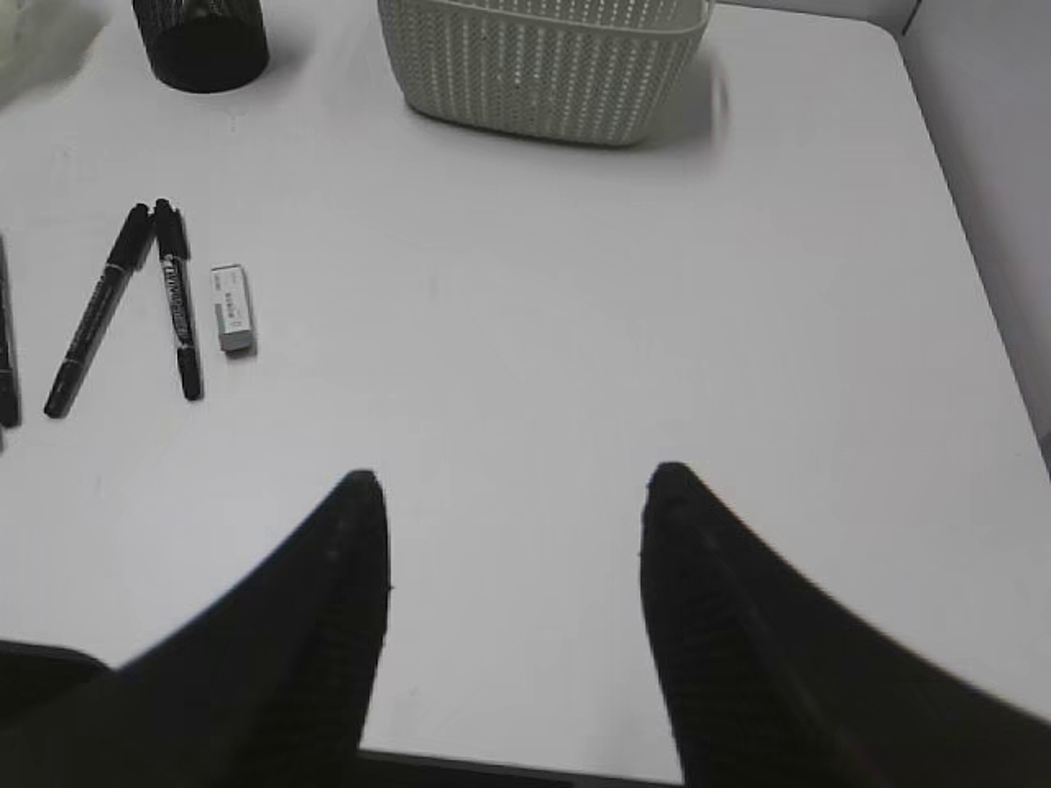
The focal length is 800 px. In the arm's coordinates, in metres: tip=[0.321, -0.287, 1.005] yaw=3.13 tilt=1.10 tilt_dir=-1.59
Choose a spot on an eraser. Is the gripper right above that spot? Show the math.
Eraser: at (235, 311)
Spot straight below the gripper: below the image
Error right in the image ≈ -0.130 m
Error up in the image ≈ 0.215 m
Image right, in the arm's axes = (cos(yaw), sin(yaw)) = (cos(3.13), sin(3.13)) = (-1.000, 0.012)
Image up, in the arm's axes = (-sin(yaw), cos(yaw)) = (-0.012, -1.000)
Move = error right · image right + error up · image up = -0.130 · (-1.000, 0.012) + 0.215 · (-0.012, -1.000) = (0.127, -0.217) m
Target = tip + move = (0.321, -0.287) + (0.127, -0.217) = (0.448, -0.504) m
Distance to move = √(0.127² + (-0.217)²) = 0.251 m
Lined up (within 0.02 m)? 0.251 ≥ 0.02, so no
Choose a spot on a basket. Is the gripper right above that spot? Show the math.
Basket: at (550, 68)
Spot straight below the gripper: below the image
Error right in the image ≈ 0.027 m
Error up in the image ≈ 0.365 m
Image right, in the arm's axes = (cos(yaw), sin(yaw)) = (cos(3.13), sin(3.13)) = (-1.000, 0.012)
Image up, in the arm's axes = (-sin(yaw), cos(yaw)) = (-0.012, -1.000)
Move = error right · image right + error up · image up = 0.027 · (-1.000, 0.012) + 0.365 · (-0.012, -1.000) = (-0.031, -0.365) m
Target = tip + move = (0.321, -0.287) + (-0.031, -0.365) = (0.290, -0.652) m
Distance to move = √((-0.031)² + (-0.365)²) = 0.366 m
Lined up (within 0.02 m)? 0.366 ≥ 0.02, so no
